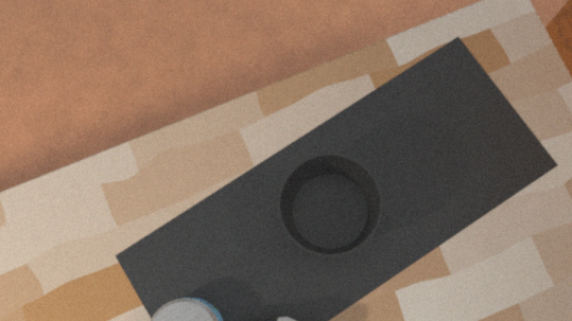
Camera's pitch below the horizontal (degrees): 76
